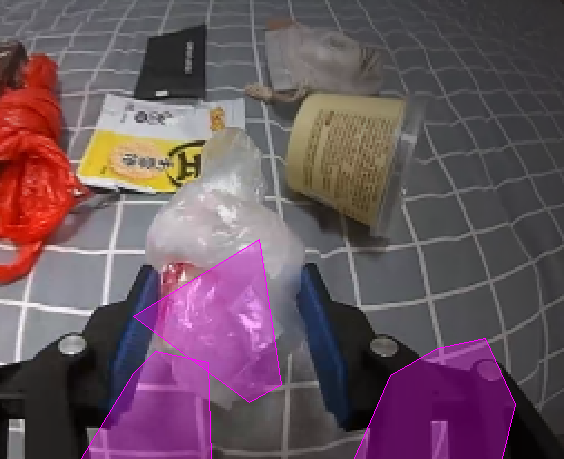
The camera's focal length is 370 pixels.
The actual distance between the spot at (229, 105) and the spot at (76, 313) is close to 18.0 cm.
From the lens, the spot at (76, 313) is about 16.8 cm away.
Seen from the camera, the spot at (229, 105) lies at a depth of 26.1 cm.
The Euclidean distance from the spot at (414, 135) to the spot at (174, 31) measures 28.3 cm.
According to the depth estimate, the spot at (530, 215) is 25.4 cm from the camera.
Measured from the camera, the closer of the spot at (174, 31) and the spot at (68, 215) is the spot at (68, 215).
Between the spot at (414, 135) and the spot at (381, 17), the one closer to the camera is the spot at (414, 135).
